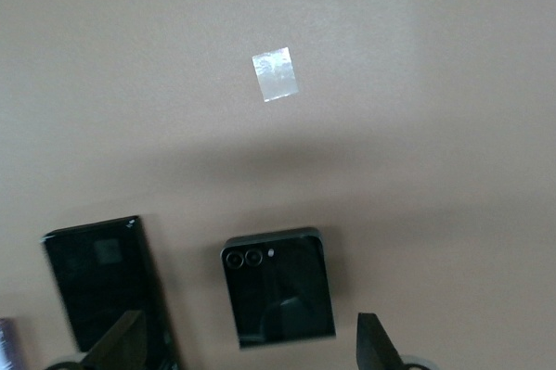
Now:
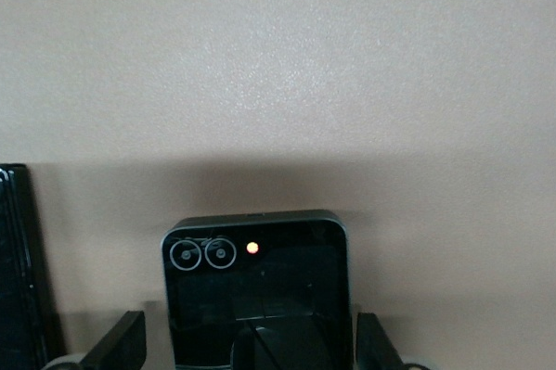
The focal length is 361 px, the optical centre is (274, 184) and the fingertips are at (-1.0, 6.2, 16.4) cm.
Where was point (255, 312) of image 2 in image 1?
[276, 292]
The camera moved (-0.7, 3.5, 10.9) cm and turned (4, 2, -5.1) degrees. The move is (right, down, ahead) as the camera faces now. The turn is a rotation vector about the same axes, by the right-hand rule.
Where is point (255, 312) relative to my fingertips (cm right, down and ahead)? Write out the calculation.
In image 1: (276, 292)
Lens distortion: small
Without the rotation = (276, 292) rotated by (-4, -2, 5.1) degrees = (252, 319)
Shift in y = 319 - 312 = 7 px, too small to triangulate
Estimated depth ≈ 13.6 cm
Right of the camera = (x - centre x) · depth / focal length = (255 - 274) · 13.6 / 361 = -0.7 cm
Down from the camera = (y - centre y) · depth / focal length = (312 - 184) · 13.6 / 361 = 4.8 cm
From the fingertips = (right, down, depth) - fingertips = (-0.7, 4.8, 13.6) - (-1.0, 6.2, 16.4) = (0.3, -1.4, -2.8) cm
If I closed now, would that point be between the fingertips? maybe
